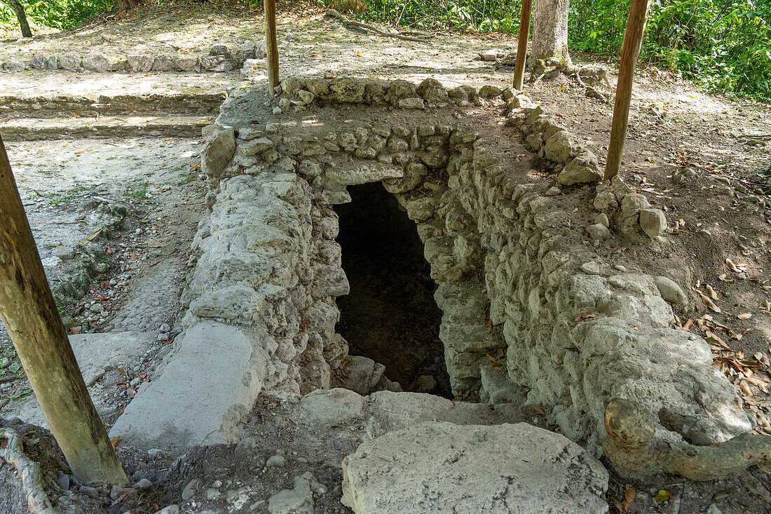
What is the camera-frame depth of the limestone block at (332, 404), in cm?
272.7
